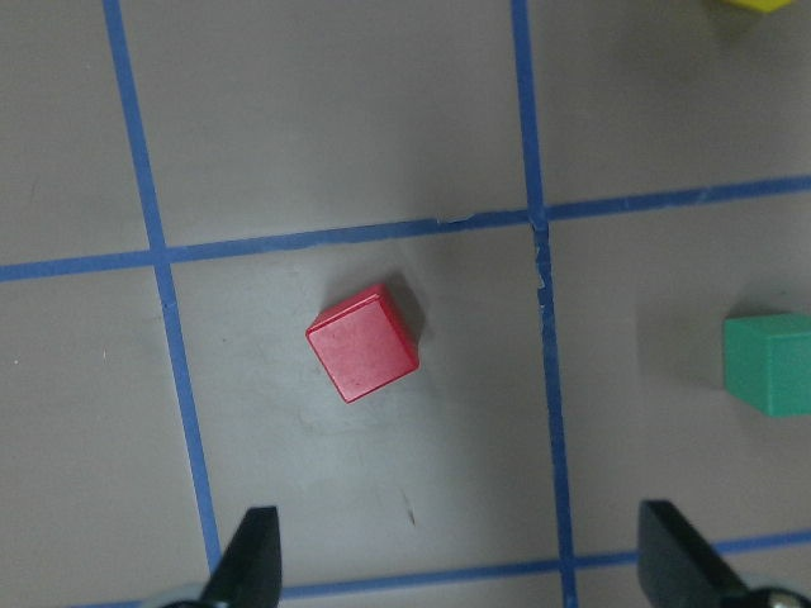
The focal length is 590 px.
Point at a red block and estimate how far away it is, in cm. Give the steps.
Location: (364, 347)
Edges: (341, 303), (383, 385)
Span in the image = √((383 − 341)² + (385 − 303)²) = 92 px
Actual span ≈ 5.3 cm
Depth = focal length × actual span / span in the image = 590 × 5.3 / 92 = 34.0 cm
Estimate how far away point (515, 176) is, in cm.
36.3
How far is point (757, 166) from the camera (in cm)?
36.2
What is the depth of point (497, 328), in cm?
38.0
